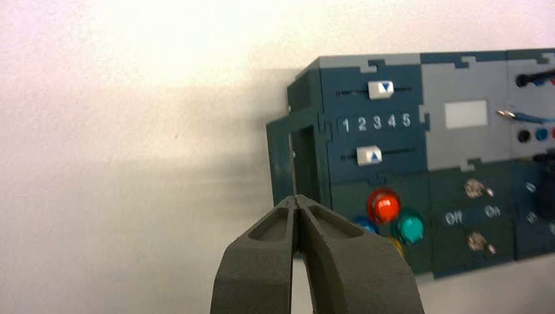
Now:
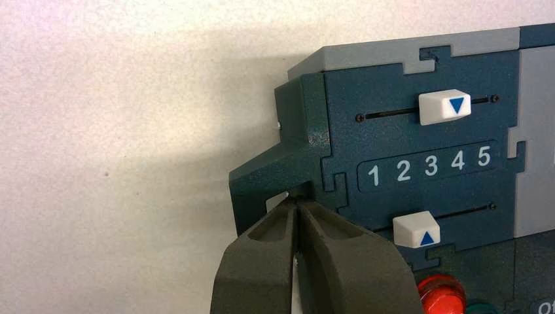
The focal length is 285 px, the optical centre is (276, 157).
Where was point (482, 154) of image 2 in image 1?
[404, 118]
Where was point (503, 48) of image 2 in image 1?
[412, 63]
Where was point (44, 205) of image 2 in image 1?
[133, 155]
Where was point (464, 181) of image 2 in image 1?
[396, 133]
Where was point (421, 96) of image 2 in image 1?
[368, 82]
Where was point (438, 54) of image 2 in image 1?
[378, 64]
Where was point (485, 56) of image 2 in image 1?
[403, 66]
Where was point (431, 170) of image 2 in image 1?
[377, 125]
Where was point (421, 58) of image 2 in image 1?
[369, 65]
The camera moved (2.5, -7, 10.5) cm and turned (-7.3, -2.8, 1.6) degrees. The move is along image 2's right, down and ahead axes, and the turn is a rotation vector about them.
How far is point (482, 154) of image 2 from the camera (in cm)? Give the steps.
In image 1: (404, 118)
Lens distortion: small
Without the rotation = (404, 118) rotated by (7.3, 2.8, -1.6) degrees = (423, 75)
Parallax in y = 75 - 154 = -79 px
Pixels from centre = 75 - 157 = -82 px
Depth = (focal length × move down - pixels from centre × move ahead) / parallax = (285 × (-7) - (-82) × 10.5) / (-79) = (-1995 - (-861)) / (-79) = -1134 / (-79) = 14.4 cm
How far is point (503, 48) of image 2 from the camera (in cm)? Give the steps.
In image 1: (412, 63)
Lens distortion: small
Without the rotation = (412, 63) rotated by (7.3, 2.8, -1.6) degrees = (434, 13)
Parallax in x = 434 - 503 = -69 px
Pixels from centre = 434 - 276 = 158 px
Depth = (focal length × move right - pixels from centre × move ahead) / parallax = (285 × 2.5 - 158 × 10.5) / (-69) = (712.5 - 1659) / (-69) = -946.5 / (-69) = 13.7 cm
